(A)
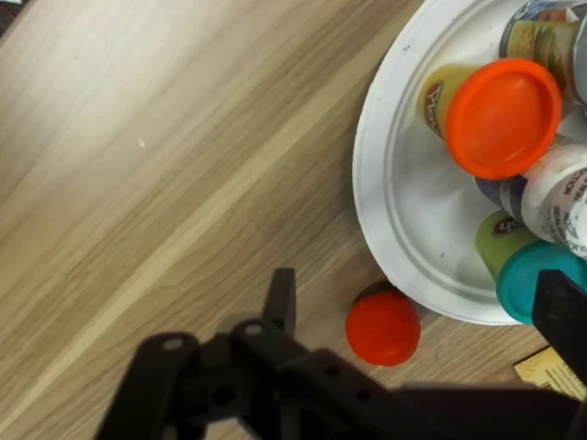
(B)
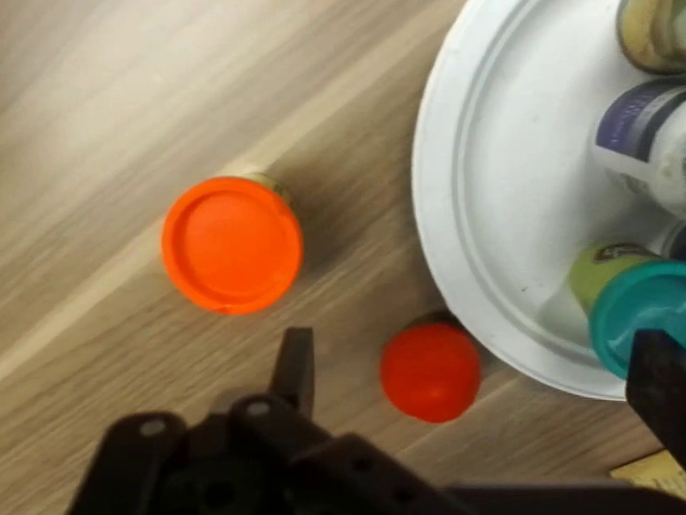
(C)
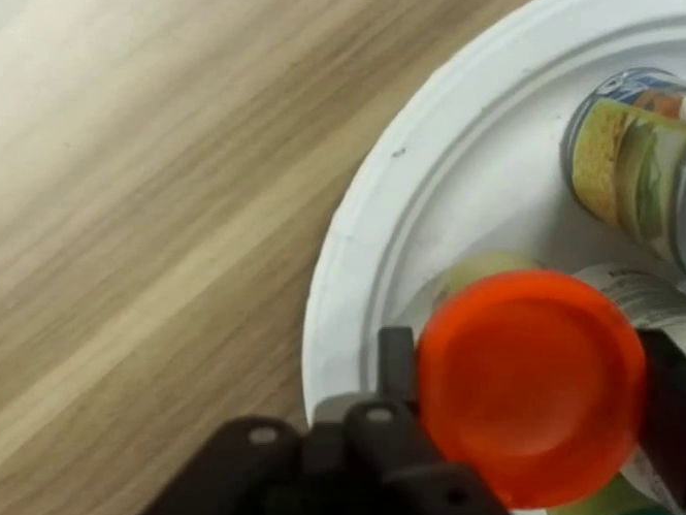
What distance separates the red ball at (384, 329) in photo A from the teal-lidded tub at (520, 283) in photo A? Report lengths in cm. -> 7.5
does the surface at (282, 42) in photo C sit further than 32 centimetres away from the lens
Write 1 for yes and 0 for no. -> 0
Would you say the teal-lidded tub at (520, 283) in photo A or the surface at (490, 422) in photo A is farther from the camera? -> teal-lidded tub at (520, 283) in photo A
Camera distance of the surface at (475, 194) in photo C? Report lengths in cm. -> 21.6
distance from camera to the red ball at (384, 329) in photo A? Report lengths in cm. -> 24.4
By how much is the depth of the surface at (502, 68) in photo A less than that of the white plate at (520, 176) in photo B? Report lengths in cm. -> 8.3
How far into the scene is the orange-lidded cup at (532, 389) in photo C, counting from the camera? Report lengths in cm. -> 15.8
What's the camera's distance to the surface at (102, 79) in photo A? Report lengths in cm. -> 22.7
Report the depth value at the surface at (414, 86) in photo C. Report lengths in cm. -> 21.1
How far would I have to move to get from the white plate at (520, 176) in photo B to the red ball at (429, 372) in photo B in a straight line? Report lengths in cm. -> 9.4
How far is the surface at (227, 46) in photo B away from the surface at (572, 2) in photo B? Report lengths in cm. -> 13.9
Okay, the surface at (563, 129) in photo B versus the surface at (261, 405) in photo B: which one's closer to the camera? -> surface at (261, 405) in photo B
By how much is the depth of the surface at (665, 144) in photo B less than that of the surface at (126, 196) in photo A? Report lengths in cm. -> 5.9
